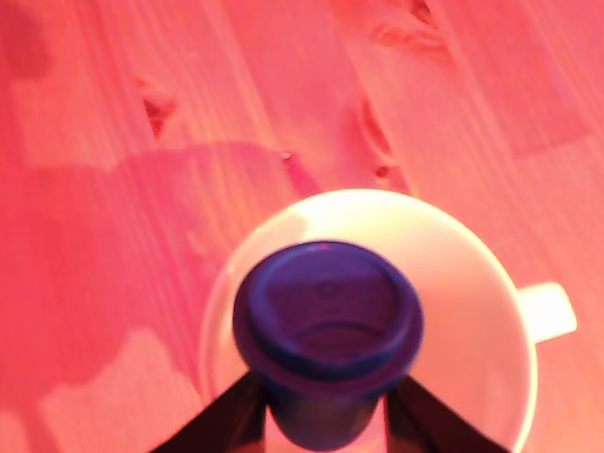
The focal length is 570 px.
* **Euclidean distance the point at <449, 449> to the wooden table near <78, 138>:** 19.4 centimetres.
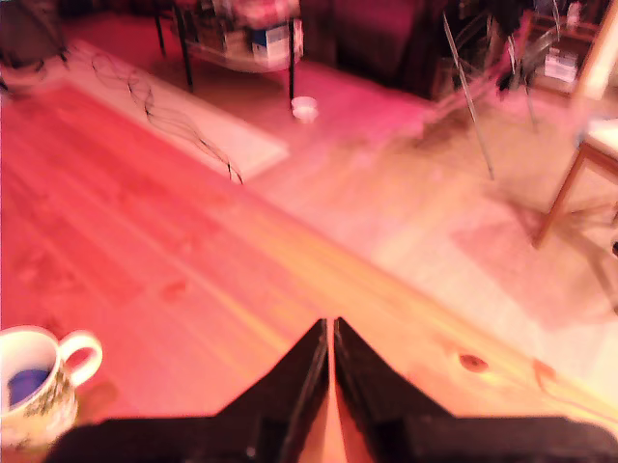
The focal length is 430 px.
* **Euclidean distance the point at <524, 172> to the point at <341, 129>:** 93.2 centimetres.
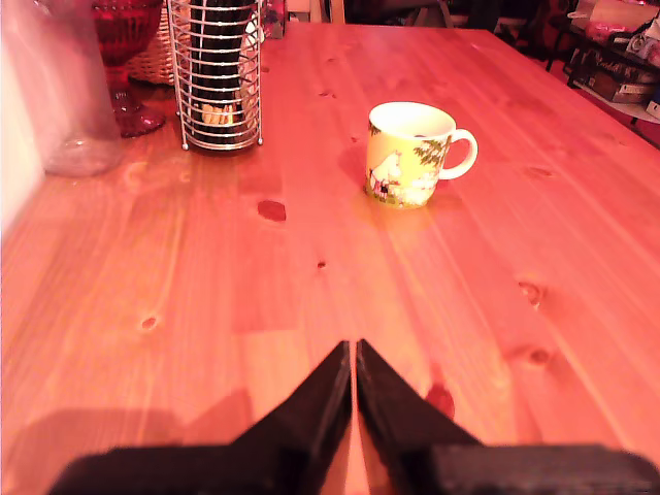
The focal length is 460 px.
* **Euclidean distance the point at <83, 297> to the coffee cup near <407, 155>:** 28.5 centimetres.
